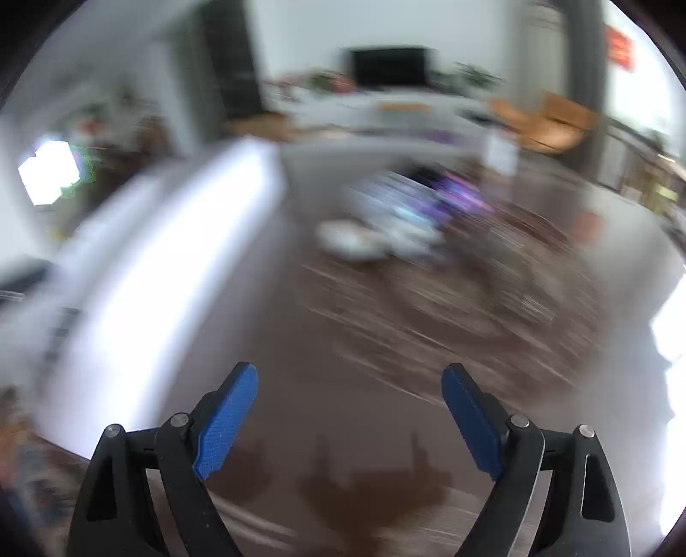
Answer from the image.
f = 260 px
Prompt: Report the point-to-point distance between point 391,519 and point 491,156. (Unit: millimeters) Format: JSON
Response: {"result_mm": 507}

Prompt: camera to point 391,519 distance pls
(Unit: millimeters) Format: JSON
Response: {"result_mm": 124}

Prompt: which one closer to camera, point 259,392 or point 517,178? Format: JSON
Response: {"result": "point 259,392"}

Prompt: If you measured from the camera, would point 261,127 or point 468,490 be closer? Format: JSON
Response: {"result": "point 468,490"}

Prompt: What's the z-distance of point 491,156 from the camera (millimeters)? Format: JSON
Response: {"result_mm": 364}

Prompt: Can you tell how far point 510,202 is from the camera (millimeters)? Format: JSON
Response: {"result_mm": 343}

